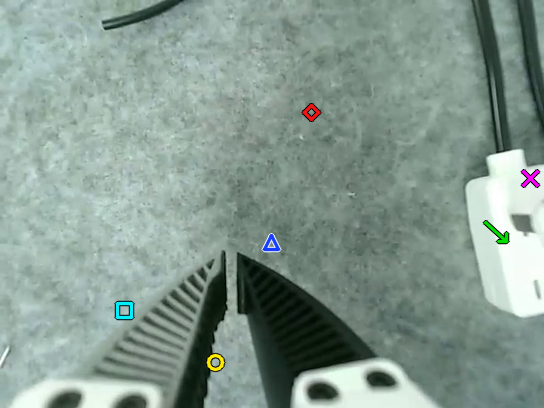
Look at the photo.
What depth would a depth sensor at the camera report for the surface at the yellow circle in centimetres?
In this image, the depth of the surface at the yellow circle is roughly 13.4 cm.
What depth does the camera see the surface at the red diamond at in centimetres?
Along the camera's viewing axis, the surface at the red diamond is 12.8 cm out.
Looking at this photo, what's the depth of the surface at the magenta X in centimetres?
From where the picture was taken, the surface at the magenta X is about 10.8 cm away.
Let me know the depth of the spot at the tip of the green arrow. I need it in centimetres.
The camera is separated from the spot at the tip of the green arrow by 11.6 cm.
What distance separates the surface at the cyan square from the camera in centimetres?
Relative to the camera, the surface at the cyan square sits at a depth of 13.3 cm.
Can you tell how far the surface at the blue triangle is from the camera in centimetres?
The photo places the surface at the blue triangle at a depth of 13.1 cm.
